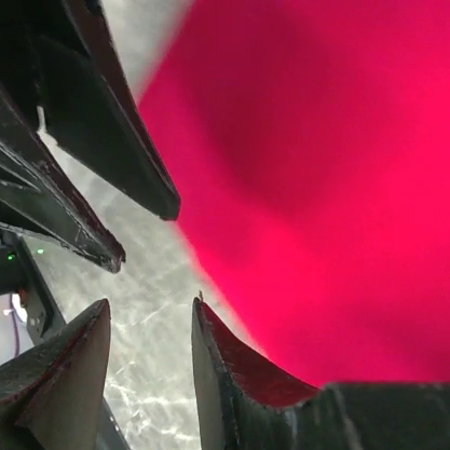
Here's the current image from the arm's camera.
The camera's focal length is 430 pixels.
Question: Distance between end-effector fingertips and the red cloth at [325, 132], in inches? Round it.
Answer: 4

